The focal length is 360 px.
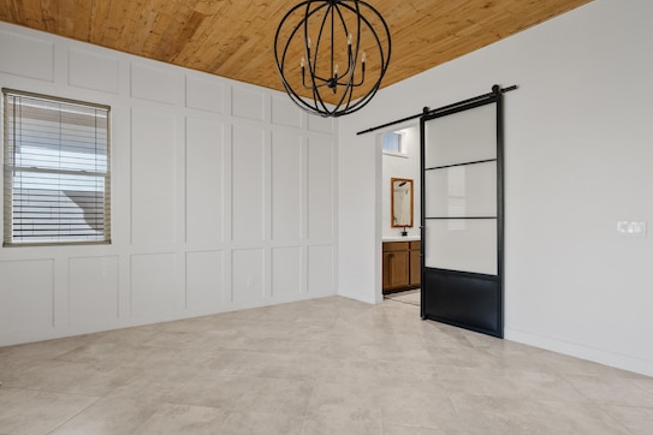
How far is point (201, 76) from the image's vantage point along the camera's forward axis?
176 inches

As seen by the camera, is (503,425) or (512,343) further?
(512,343)

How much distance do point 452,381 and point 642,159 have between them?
2.28m

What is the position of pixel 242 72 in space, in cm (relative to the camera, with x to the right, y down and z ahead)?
(-107, -183, 453)

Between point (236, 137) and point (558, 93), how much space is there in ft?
11.7

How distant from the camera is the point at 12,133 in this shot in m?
3.38

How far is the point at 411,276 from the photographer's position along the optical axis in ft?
20.5

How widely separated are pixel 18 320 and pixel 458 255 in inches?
182

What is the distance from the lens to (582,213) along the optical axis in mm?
3279

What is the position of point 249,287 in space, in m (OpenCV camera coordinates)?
(-1.06, 0.96, 4.87)

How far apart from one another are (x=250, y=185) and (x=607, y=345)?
4.10m

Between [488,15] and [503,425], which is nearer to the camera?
[503,425]

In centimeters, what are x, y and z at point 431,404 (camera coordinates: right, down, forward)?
(69, 124, 241)

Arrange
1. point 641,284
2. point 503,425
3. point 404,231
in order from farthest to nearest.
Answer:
point 404,231 > point 641,284 > point 503,425

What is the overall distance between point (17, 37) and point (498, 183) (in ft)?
16.4

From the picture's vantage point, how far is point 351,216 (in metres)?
5.62

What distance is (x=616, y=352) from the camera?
10.1 feet

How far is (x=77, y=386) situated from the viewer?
2.52 meters

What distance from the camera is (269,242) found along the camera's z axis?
16.6 ft

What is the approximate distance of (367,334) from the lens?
3836 millimetres

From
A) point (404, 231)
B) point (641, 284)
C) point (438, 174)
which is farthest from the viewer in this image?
point (404, 231)

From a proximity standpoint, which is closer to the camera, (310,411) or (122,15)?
(310,411)

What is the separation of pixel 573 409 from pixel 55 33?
541 cm
